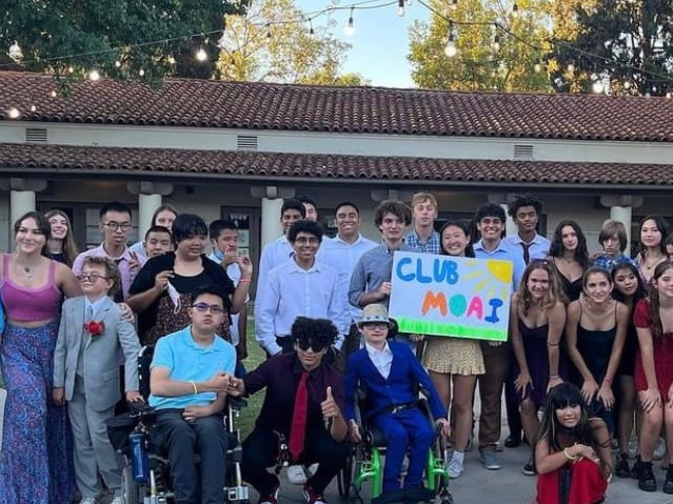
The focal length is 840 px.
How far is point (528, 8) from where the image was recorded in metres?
37.1

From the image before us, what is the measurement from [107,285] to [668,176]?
17944mm

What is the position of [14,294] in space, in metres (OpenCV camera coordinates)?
(-1.95, 0.27, 5.35)

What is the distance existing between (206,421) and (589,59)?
33.1 meters

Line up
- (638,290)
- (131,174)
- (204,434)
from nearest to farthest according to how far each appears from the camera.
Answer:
(204,434), (638,290), (131,174)

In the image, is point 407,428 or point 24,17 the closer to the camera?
point 407,428

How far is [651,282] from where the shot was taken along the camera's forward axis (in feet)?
19.2

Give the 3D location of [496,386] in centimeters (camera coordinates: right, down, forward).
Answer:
(124, 104, 634)

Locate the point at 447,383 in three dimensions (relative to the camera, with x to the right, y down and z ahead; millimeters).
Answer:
(829, 989, 6181)

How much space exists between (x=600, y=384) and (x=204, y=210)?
16.6 m

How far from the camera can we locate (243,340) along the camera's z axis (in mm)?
6560

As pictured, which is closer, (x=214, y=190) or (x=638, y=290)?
(x=638, y=290)

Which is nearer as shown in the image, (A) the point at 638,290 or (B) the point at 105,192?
(A) the point at 638,290

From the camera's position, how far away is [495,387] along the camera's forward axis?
250 inches

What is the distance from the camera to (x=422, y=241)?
21.4 feet

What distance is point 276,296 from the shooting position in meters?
6.10

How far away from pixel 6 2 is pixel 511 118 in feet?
43.0

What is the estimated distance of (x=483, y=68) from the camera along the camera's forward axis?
39.0 metres

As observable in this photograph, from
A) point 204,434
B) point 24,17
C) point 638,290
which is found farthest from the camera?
point 24,17

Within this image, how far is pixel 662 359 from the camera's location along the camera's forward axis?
577cm

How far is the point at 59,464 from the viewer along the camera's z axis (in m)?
5.47

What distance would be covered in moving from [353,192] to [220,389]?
16115 millimetres

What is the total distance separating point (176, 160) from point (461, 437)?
15.7 metres
